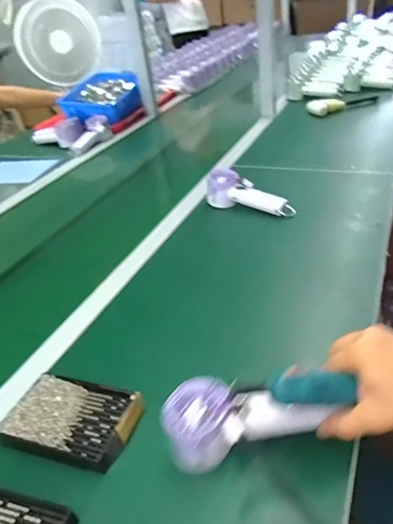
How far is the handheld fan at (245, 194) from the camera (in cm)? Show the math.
Edges: (205, 197), (295, 210)
True size ≈ 18.8 cm
Size in the image = √((295 - 205)² + (210 - 197)²) = 91 px
Focal length ≈ 440 px
Distance = focal length × true size / size in the image = 440 × 18.8 / 91 = 90.9 cm
